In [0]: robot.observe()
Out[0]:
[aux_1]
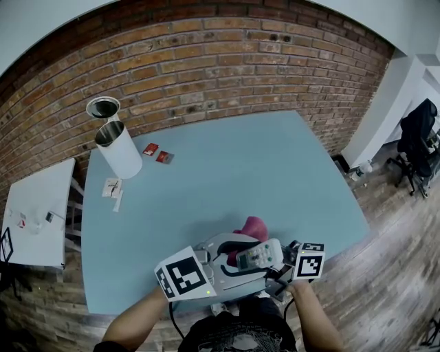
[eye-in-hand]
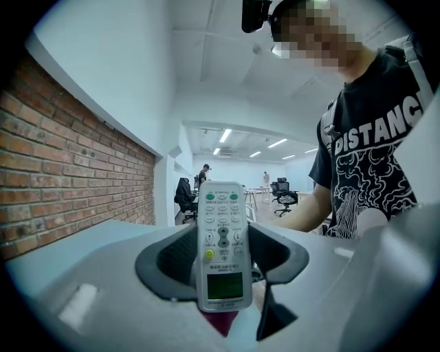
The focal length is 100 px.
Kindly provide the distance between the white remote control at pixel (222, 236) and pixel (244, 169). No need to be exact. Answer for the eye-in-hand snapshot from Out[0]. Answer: about 4.3 meters
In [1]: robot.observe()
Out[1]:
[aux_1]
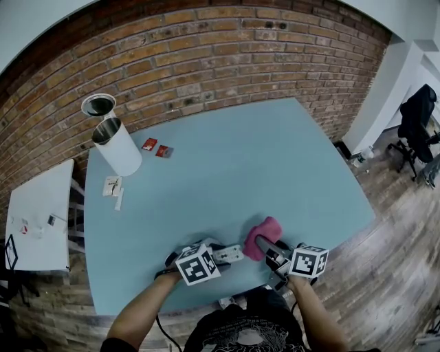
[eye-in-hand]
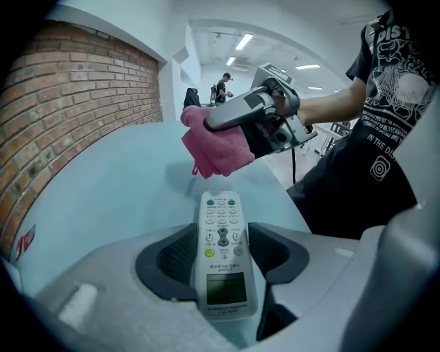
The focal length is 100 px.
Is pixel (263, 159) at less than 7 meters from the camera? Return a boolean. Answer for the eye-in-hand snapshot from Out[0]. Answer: true
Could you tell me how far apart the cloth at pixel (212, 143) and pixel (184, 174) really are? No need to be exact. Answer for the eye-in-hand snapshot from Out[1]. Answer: about 0.1 meters
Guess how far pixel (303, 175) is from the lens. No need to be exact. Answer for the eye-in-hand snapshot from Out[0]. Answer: about 3.8 meters
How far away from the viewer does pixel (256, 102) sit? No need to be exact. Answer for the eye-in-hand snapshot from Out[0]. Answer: about 1.9 meters
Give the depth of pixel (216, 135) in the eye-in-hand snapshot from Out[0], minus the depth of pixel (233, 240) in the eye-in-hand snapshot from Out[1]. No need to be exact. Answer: 3.4 meters
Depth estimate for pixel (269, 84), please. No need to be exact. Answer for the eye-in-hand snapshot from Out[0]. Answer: about 2.0 meters
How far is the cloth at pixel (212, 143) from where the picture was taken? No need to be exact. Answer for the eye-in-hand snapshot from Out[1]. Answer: about 0.1 meters
